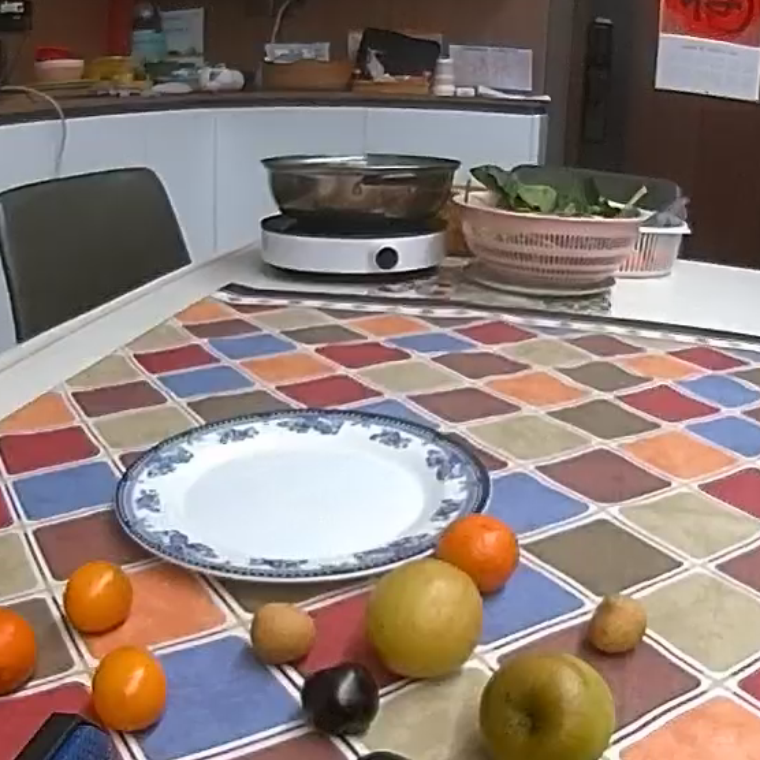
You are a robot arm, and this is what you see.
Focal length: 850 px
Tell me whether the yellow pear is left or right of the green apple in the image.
left
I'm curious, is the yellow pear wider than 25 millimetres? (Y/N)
Y
